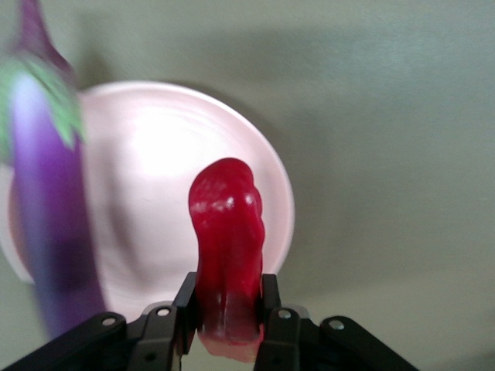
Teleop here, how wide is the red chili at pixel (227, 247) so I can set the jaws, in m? About 0.027 metres.
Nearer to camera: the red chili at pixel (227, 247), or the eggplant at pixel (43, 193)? The red chili.
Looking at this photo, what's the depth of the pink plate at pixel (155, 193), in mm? About 227 millimetres.
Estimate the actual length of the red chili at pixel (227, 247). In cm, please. About 8.1 centimetres.
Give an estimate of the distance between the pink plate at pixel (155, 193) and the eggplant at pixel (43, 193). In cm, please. About 7.9 centimetres.
